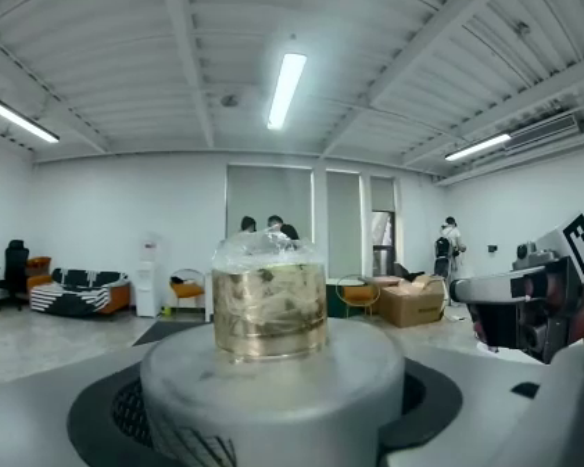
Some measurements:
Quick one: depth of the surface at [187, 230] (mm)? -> 3244 millimetres.
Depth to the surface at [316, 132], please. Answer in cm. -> The camera is 322.6 centimetres from the surface at [316, 132].
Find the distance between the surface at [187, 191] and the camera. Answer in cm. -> Its depth is about 327.5 centimetres.
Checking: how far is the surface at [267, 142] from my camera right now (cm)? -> 336.6 centimetres or so.
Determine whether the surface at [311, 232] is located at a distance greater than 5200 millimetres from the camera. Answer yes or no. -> no
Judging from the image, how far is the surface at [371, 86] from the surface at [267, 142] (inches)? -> Estimated: 73.4 inches.
